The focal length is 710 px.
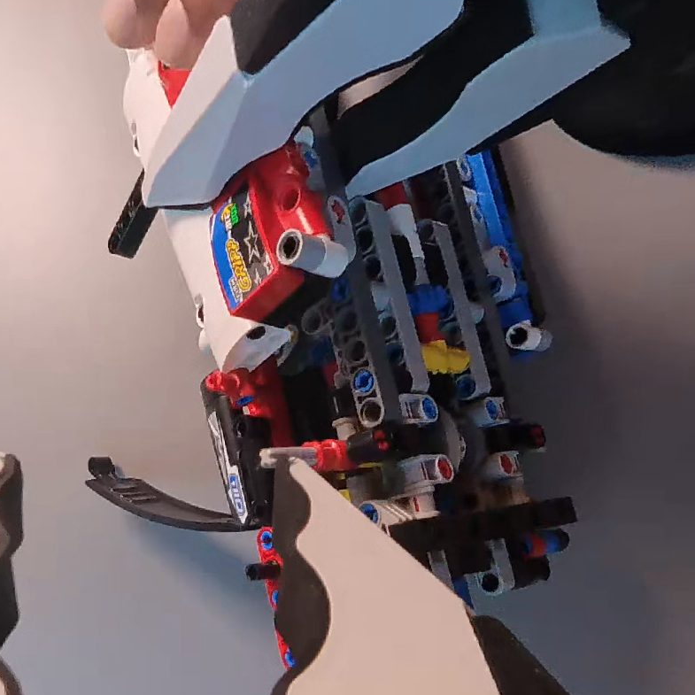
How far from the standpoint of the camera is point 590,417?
11.13 inches

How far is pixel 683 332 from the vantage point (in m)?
0.290

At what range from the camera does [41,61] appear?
0.313 m

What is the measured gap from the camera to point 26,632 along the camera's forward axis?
0.255 meters

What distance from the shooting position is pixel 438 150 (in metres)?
0.202

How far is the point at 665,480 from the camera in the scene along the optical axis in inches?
10.95

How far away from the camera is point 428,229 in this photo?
240 mm

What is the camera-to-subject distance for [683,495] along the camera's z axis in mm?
277
